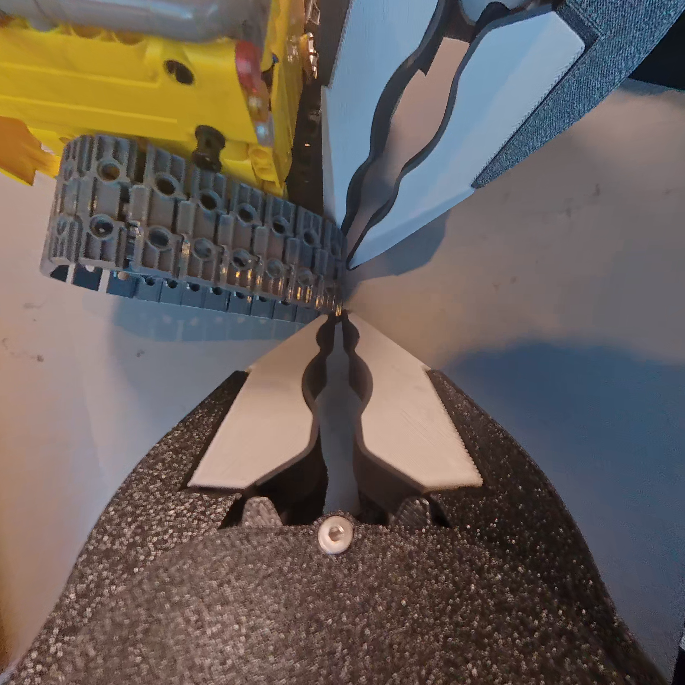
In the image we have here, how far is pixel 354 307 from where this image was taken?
0.166 meters

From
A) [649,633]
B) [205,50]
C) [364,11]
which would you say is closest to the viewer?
[205,50]

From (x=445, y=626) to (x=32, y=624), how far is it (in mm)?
216

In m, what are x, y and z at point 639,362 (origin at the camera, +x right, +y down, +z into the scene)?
(0.168, 0.011, 0.168)

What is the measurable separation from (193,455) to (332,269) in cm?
8.8

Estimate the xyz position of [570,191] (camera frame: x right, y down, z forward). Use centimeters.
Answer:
(13.4, -9.0, 17.6)

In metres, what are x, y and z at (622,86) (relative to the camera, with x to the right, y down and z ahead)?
(0.171, -0.157, 0.183)

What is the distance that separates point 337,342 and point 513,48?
0.408 ft

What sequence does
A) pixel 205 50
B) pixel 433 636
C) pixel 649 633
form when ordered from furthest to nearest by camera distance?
pixel 649 633
pixel 205 50
pixel 433 636

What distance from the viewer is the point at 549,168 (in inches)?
6.99

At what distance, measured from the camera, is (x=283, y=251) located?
11.5 centimetres

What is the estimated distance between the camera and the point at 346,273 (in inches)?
6.59

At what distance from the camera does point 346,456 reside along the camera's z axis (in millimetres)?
158

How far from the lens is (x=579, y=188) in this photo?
17.7 centimetres

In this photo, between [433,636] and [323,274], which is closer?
[433,636]

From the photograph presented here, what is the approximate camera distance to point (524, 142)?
9.5 cm

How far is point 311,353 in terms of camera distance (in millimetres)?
105

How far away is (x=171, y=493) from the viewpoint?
0.203 feet

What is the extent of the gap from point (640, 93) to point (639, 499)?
240mm

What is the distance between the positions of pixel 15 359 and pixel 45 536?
9.1 centimetres

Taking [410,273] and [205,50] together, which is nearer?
[205,50]

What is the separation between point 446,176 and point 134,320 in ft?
0.541

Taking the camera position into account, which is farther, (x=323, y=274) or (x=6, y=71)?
(x=323, y=274)
